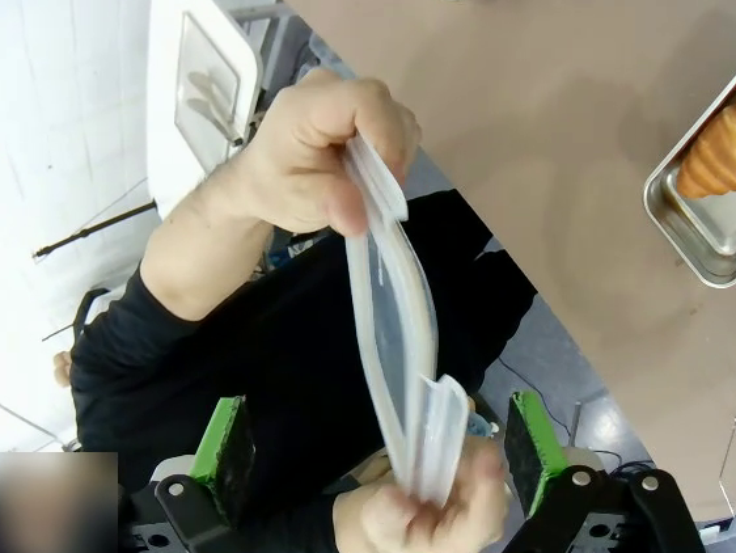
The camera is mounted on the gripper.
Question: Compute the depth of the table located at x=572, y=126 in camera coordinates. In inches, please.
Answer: approx. 17.9 in

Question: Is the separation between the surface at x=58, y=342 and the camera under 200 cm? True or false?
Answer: false

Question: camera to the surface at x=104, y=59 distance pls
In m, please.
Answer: approx. 1.682 m

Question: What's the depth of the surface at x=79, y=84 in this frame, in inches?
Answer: approx. 66.6 in

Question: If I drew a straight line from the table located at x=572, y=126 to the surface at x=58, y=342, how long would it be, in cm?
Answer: approx. 366.1 cm

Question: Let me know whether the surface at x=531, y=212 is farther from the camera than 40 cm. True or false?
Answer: true

